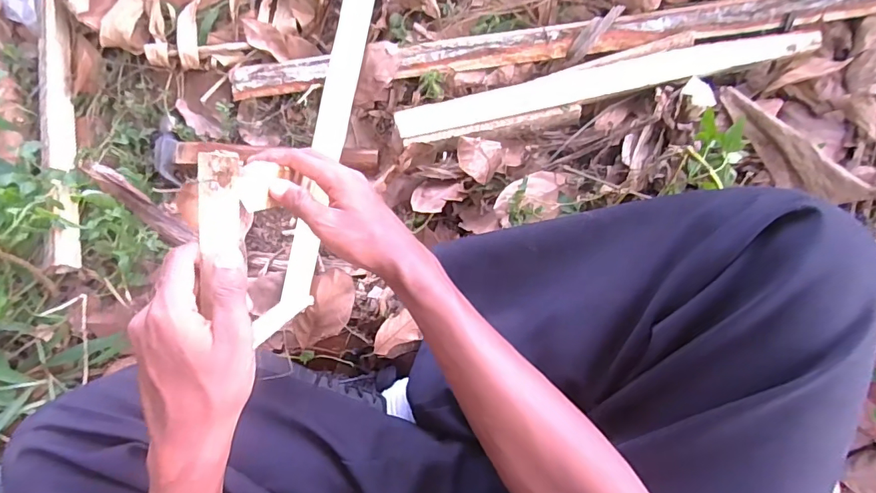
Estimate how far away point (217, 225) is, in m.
0.318
